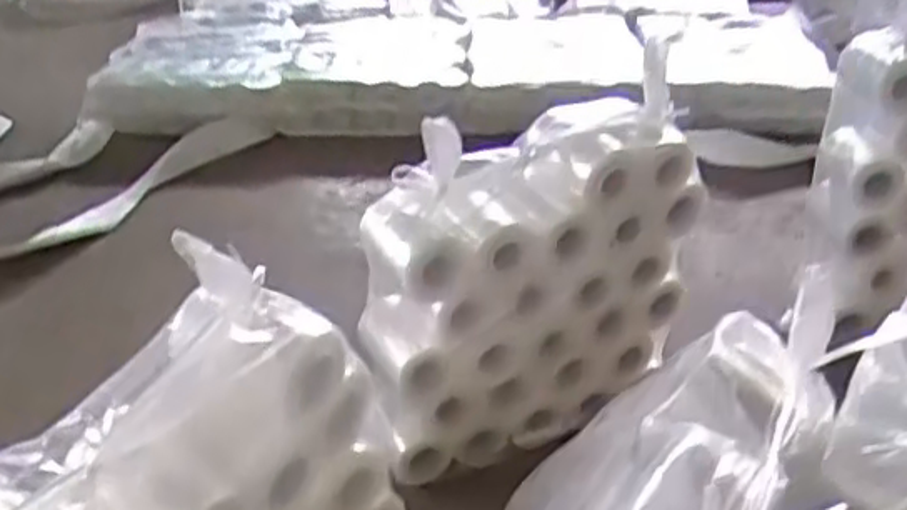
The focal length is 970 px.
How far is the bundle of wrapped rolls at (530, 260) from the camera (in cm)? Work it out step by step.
Opposite edges: (362, 310), (702, 205)
Real size ~ 39.0 cm
Apparent size = sqrt((702 - 362)**2 + (310 - 205)**2) = 356 px
Distance = focal length * real size / apparent size = 970 * 39.0 / 356 = 106.3 cm
